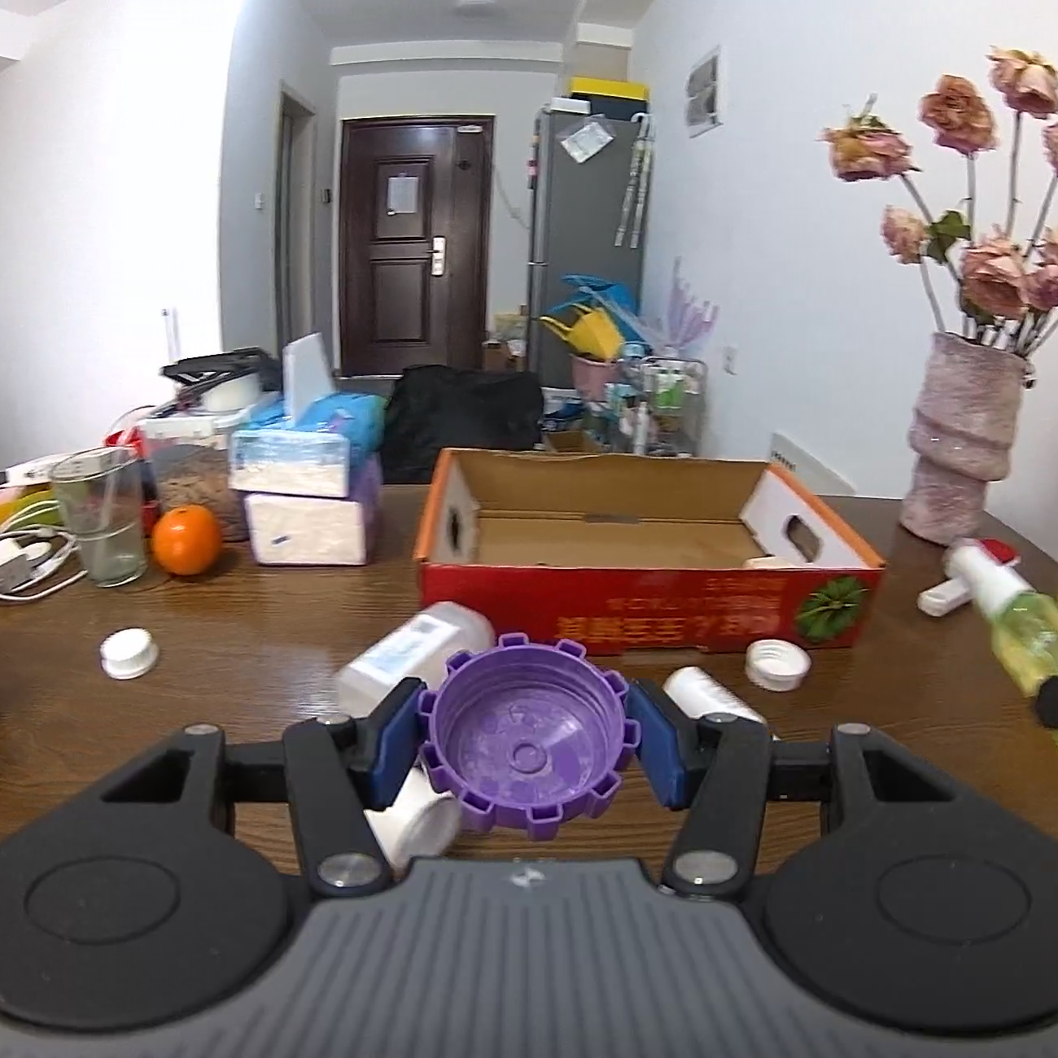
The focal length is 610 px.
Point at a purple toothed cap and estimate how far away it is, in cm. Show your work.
Location: (531, 740)
Edges: (429, 777), (624, 696)
Apparent size = sqrt((624 - 429)**2 + (777 - 696)**2) = 211 px
Actual size ~ 4.9 cm
Depth = focal length * actual size / apparent size = 610 * 4.9 / 211 = 14.2 cm
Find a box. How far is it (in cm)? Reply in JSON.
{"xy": [666, 578], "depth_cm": 38.4}
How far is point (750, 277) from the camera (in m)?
1.713
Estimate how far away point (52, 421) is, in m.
2.441
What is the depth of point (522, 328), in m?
4.360
